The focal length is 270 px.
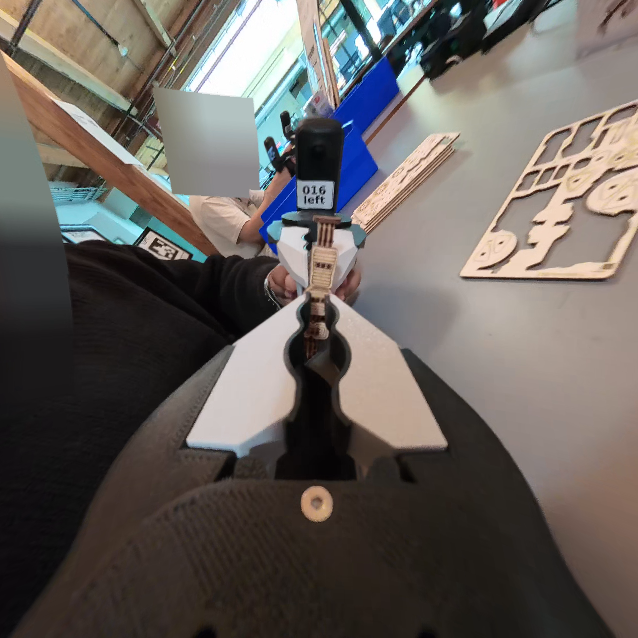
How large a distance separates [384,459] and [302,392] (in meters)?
0.226

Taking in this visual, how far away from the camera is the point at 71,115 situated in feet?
4.763

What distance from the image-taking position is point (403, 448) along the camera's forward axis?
0.063 m

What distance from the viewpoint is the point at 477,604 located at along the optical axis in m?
0.039

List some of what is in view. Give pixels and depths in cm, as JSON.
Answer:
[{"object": "cut-out sheet", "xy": [552, 214], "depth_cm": 19.6}, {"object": "small pale plate", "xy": [324, 267], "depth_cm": 15.2}]

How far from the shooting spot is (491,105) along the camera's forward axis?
36.6cm

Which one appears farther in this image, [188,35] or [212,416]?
[188,35]

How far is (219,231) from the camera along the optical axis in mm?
1202

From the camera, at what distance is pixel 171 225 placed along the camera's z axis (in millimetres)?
1793

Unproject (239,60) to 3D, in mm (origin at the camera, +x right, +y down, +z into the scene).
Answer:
(-1483, -4794, 4966)

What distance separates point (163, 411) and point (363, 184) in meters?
0.610

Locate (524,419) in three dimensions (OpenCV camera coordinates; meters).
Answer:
(0.107, 0.052, 0.139)

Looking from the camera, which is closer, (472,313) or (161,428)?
(161,428)

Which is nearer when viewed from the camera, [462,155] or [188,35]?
[462,155]

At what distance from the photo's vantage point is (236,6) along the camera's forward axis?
15.020 ft

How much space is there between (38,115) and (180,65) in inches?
190.53

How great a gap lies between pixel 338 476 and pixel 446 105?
0.633m

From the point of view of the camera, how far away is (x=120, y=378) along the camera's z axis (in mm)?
230
